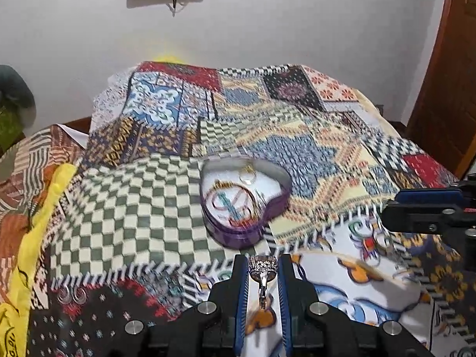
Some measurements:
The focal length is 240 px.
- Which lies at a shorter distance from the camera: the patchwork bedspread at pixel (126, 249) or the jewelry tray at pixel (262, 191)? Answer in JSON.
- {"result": "patchwork bedspread"}
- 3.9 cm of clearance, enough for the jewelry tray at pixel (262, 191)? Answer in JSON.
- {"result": false}
